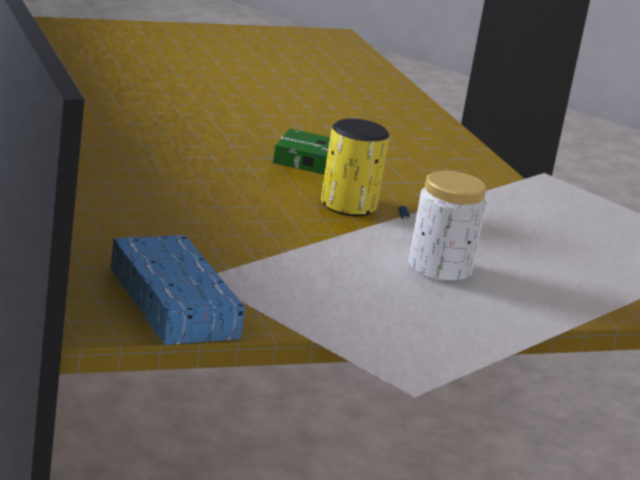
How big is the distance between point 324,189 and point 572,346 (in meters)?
0.407

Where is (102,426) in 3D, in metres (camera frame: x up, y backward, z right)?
(-0.342, -2.949, -0.399)

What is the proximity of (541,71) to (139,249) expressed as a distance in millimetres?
1796

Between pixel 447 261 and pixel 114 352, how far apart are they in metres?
0.450

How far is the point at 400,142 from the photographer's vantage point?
235.8 cm

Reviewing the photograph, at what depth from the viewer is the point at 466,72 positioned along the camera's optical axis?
5.324 meters

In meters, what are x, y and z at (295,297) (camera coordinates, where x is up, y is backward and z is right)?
(-0.065, -1.821, -0.028)

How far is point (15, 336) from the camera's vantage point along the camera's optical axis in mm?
1739

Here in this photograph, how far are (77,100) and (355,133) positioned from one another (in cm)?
58.8

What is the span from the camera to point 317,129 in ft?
7.735

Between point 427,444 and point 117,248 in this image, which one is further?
point 427,444

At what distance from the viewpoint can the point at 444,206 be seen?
1878mm

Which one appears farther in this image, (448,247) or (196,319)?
(448,247)

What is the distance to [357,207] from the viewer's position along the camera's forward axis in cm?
206.1

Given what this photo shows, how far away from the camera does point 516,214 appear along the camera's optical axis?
2.159 meters

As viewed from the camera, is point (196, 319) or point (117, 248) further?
point (117, 248)

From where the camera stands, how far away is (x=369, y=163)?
2039 millimetres
